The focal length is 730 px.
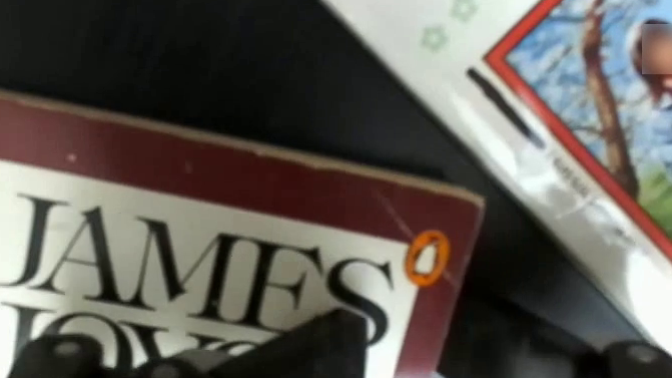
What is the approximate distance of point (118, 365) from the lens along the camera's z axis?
14.0cm

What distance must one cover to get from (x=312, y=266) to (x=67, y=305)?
0.158 ft

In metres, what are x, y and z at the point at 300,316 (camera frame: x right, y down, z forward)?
(-0.007, 0.025, 0.144)

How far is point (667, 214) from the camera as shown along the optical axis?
0.160 m

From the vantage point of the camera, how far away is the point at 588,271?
0.540 feet

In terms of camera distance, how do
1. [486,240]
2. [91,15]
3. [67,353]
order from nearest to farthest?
1. [67,353]
2. [91,15]
3. [486,240]

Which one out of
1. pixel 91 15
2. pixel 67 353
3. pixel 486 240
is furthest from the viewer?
pixel 486 240

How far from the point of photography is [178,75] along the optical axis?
147mm

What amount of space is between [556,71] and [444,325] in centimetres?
5.5

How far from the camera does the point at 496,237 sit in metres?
0.164

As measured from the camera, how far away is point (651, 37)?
0.153 metres

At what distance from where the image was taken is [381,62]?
153 millimetres

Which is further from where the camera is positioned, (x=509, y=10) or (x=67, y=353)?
(x=509, y=10)

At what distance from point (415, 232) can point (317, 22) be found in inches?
1.81

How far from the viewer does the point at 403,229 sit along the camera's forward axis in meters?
0.145

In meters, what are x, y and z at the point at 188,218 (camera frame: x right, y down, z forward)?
(-0.028, 0.006, 0.137)

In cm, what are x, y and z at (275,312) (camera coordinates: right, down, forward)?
(-1.2, 2.4, 14.3)

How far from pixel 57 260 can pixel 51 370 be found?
0.094ft

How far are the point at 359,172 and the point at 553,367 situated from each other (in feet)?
0.165

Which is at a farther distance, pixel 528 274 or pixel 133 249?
pixel 528 274

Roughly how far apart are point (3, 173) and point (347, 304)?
7.0 centimetres

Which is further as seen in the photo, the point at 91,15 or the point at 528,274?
the point at 528,274

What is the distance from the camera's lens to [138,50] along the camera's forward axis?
145 mm
